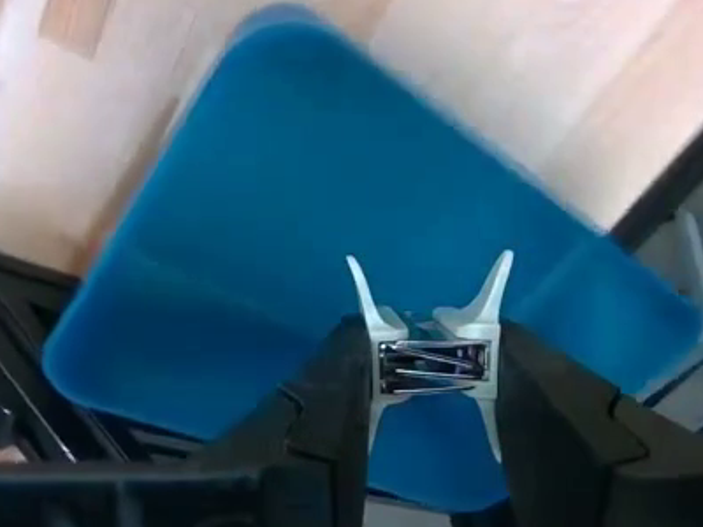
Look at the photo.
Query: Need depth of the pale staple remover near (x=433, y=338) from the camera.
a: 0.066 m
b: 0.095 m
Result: b: 0.095 m
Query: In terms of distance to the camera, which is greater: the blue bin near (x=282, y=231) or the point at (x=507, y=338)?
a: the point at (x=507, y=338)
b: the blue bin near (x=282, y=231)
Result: b: the blue bin near (x=282, y=231)
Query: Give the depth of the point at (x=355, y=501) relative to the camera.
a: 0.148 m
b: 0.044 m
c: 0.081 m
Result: c: 0.081 m
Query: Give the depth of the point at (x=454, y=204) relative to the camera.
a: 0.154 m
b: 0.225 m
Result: b: 0.225 m
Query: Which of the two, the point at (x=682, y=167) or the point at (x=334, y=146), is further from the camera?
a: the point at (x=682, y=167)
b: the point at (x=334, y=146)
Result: a: the point at (x=682, y=167)
